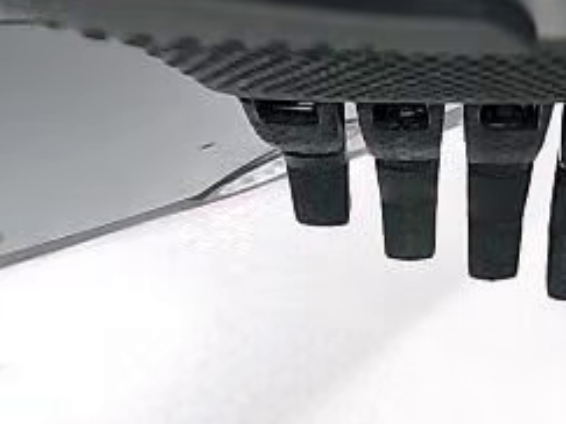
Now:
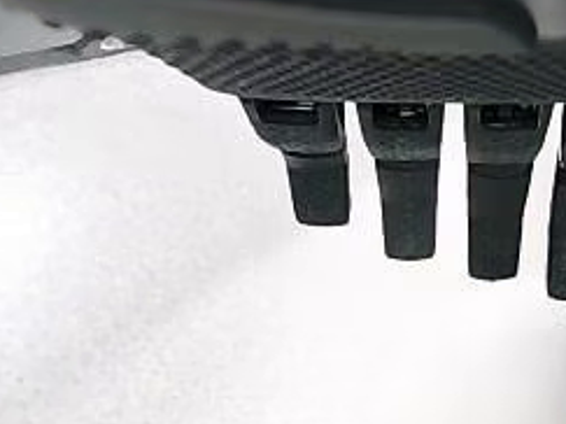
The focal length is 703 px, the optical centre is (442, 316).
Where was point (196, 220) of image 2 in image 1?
[299, 343]
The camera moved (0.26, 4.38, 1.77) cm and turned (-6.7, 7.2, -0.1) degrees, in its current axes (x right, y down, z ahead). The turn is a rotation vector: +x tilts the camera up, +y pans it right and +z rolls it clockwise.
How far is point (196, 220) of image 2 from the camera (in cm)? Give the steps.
Same point in image 1: (299, 343)
Lens distortion: small
Corrected for the turn = (299, 343) rotated by (6.7, -7.2, 0.1) degrees = (204, 260)
Shift in y = 260 - 220 = 40 px
Pixels from centre = 260 - 316 = -56 px
Depth = (focal length * move down - pixels from centre * move ahead) / shift = (703 * 4.38 - (-56) * 1.77) / 40 = (3079.14 - (-99.12)) / 40 = 3178.26 / 40 = 79.5 cm
